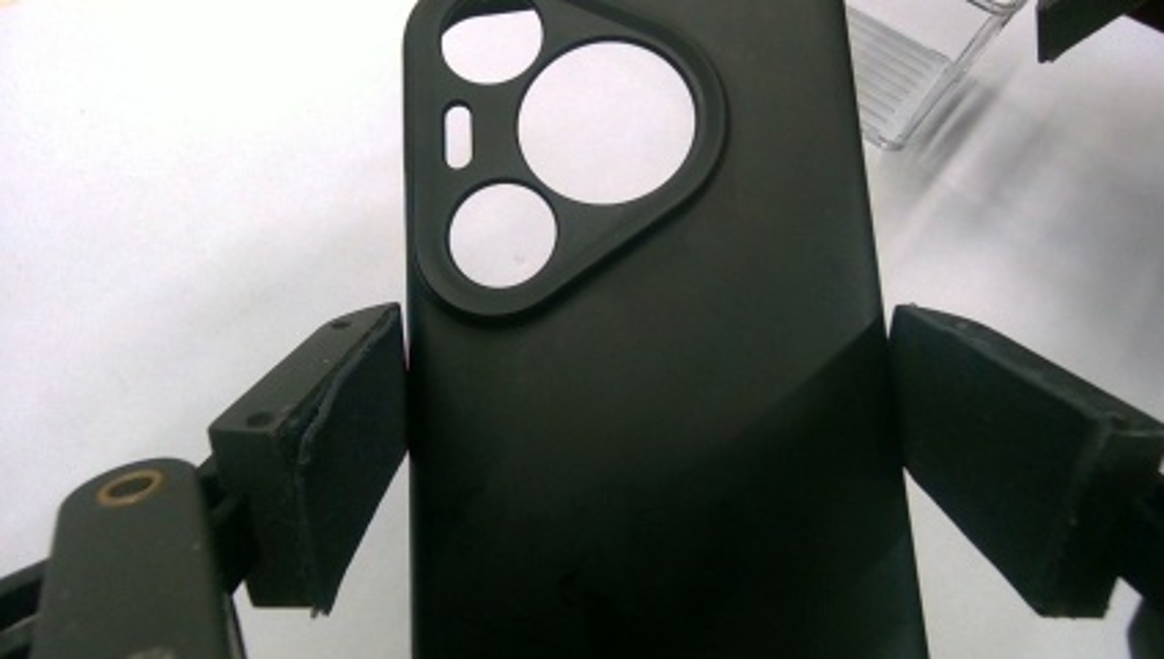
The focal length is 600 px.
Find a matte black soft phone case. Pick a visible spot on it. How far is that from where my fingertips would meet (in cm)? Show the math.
Where the fingertips would meet: pixel (636, 363), depth ≈ 11.2 cm
Matte black soft phone case: pixel (660, 514), depth ≈ 8.0 cm
Ahead = object depth − fingertip depth = 8.0 − 11.2 = -3.2 cm
Right of the fingertips ≈ 0.0 cm
Down from the fingertips ≈ 1.9 cm
Distance = √(ahead² + right² + down²) = √((-3.2)² + 0.0² + 1.9²) = 3.7 cm
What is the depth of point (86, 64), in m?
0.246
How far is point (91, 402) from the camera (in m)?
0.180
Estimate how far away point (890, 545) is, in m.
0.079
